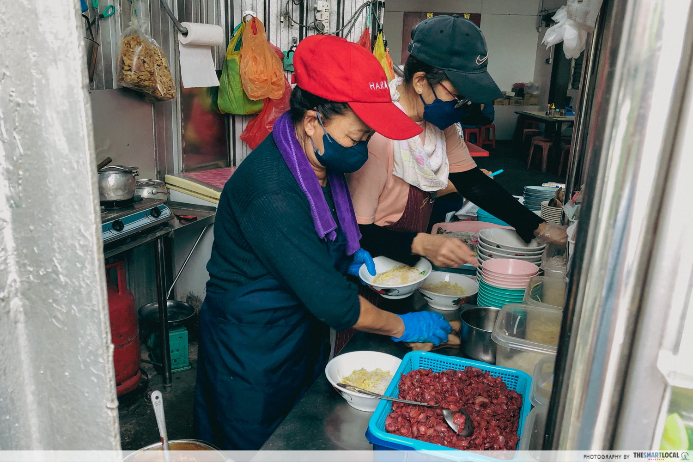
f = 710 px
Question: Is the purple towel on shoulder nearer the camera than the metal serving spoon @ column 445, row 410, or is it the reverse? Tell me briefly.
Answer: the metal serving spoon

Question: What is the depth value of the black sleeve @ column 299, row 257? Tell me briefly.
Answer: 1.57m.

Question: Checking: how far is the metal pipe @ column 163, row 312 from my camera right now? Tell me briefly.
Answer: 2.87m from the camera.

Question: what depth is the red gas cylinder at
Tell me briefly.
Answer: About 2.75m.

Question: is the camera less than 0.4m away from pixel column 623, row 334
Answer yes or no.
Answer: No

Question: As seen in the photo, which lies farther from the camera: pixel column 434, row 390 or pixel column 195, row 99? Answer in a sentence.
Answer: The farther one is pixel column 195, row 99.

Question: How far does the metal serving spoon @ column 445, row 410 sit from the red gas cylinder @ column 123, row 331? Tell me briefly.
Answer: roughly 1.69m

